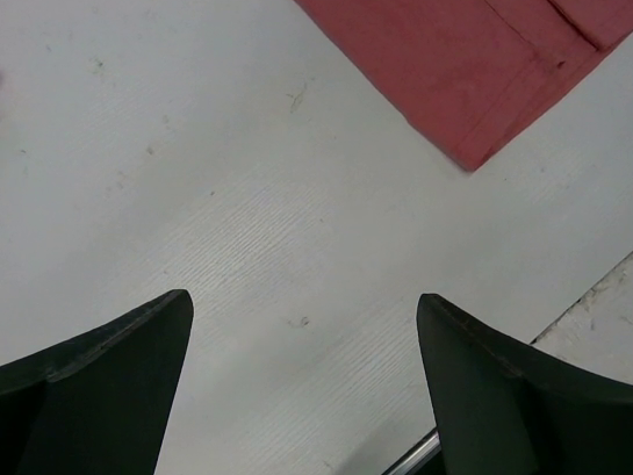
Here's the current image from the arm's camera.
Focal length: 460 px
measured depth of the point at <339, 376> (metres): 0.371
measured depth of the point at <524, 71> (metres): 0.401
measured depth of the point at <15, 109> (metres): 0.377
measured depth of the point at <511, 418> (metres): 0.077
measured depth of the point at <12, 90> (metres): 0.378
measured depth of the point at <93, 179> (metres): 0.376
